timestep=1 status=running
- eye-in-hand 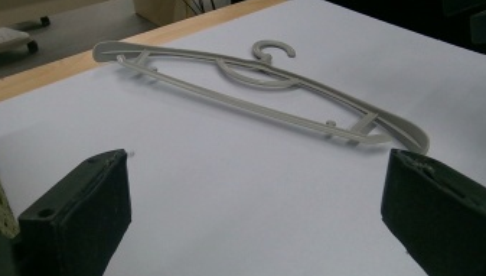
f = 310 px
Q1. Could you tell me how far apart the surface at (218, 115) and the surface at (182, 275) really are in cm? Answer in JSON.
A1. {"answer_cm": 18.8}

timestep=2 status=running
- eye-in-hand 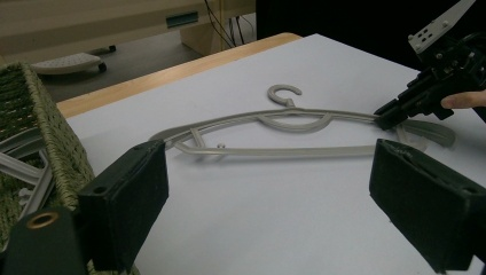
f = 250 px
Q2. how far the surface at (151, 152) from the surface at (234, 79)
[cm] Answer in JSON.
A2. {"answer_cm": 41.7}

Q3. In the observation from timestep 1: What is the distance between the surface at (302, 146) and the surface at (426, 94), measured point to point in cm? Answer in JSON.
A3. {"answer_cm": 20.0}

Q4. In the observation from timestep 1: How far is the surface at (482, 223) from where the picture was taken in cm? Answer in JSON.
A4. {"answer_cm": 6.6}

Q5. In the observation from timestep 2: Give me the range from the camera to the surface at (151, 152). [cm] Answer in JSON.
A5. {"answer_cm": 8.4}

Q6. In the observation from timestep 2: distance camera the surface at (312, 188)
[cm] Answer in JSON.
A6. {"answer_cm": 29.5}

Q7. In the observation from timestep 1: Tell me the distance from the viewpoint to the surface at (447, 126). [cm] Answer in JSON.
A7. {"answer_cm": 36.5}

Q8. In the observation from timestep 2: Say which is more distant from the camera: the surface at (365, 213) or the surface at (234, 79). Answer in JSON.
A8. {"answer": "surface at (234, 79)"}

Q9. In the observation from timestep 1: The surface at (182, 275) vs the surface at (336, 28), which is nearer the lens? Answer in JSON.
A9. {"answer": "surface at (182, 275)"}

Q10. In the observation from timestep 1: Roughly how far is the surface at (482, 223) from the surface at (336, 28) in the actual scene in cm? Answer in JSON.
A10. {"answer_cm": 53.7}

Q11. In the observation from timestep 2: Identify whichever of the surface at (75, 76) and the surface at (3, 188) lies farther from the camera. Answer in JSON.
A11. {"answer": "surface at (75, 76)"}

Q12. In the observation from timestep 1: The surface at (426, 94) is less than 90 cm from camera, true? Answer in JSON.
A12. {"answer": true}

